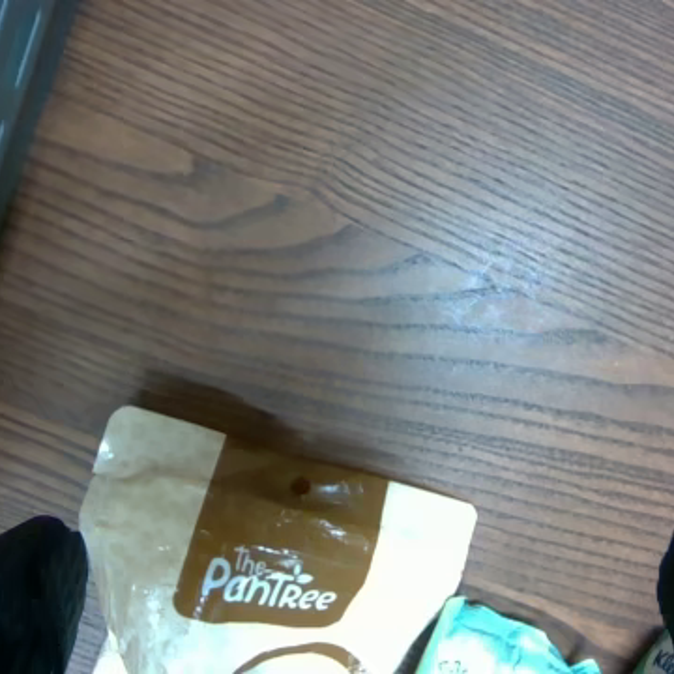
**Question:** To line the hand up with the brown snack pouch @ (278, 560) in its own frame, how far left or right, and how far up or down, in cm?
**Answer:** Move 3.2 centimetres to the left and 10.3 centimetres down.

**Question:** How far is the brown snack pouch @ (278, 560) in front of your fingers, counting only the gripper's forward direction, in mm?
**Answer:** 97 millimetres.

